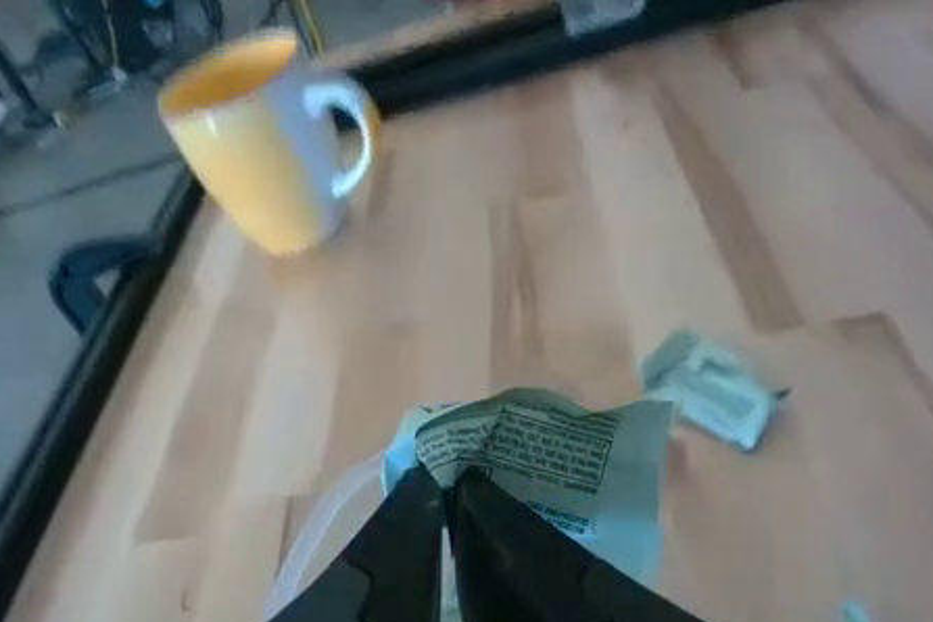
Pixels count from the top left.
Input: Can you estimate how wide the orange cup actually is, in mm? Tell me briefly.
Output: Best guess: 116mm.
